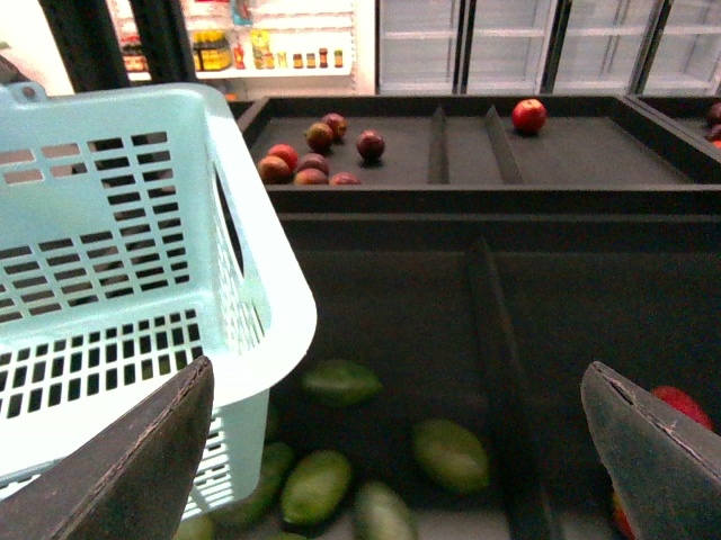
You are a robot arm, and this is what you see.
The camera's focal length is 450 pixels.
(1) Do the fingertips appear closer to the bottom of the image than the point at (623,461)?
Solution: No.
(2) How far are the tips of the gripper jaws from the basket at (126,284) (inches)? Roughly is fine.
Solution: 15 inches.
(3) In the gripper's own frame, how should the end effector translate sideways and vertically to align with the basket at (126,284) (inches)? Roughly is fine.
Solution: Left 9 inches, down 5 inches.
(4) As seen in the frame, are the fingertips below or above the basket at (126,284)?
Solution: Below.
